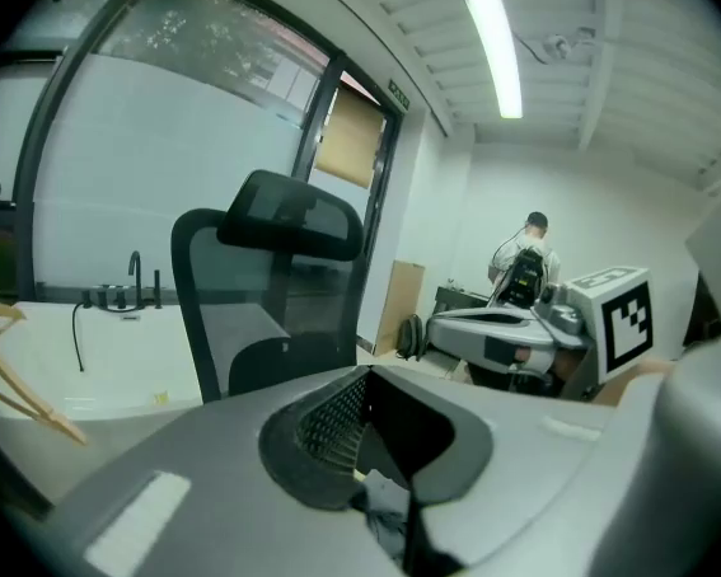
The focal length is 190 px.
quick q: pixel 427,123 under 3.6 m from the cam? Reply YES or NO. YES.
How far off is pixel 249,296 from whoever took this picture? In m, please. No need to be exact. About 0.4 m.
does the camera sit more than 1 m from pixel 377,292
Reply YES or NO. YES.
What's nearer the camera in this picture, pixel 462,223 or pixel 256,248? Pixel 256,248.
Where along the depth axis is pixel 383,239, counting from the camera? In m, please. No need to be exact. About 1.8 m.
